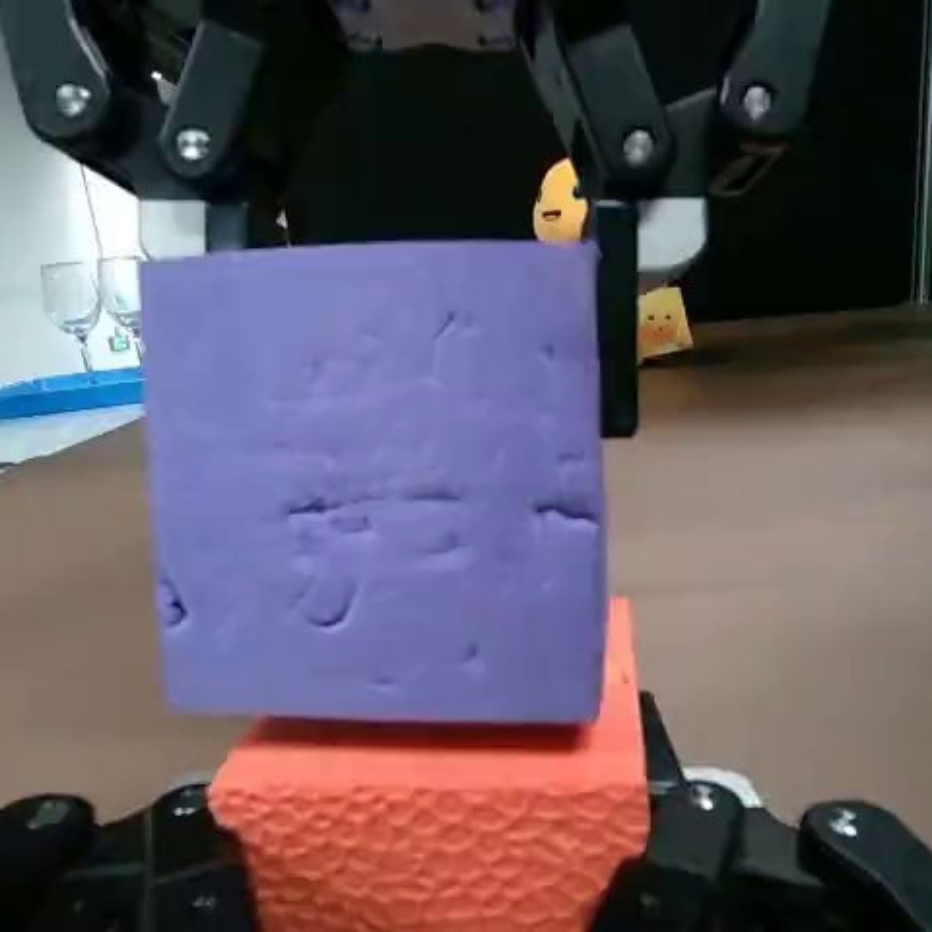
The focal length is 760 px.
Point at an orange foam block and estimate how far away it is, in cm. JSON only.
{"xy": [373, 826], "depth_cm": 9.8}
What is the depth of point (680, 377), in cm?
77.9
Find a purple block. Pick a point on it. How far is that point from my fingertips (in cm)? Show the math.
Where the fingertips would meet: pixel (485, 721), depth ≈ 15.6 cm
Purple block: pixel (373, 416), depth ≈ 8.9 cm
Ahead = object depth − fingertip depth = 8.9 − 15.6 = -6.7 cm
Right of the fingertips ≈ -1.0 cm
Down from the fingertips ≈ -5.8 cm
Distance = √(ahead² + right² + down²) = √((-6.7)² + (-1.0)² + (-5.8)²) = 8.9 cm
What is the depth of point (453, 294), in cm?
8.7
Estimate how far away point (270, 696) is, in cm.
9.7
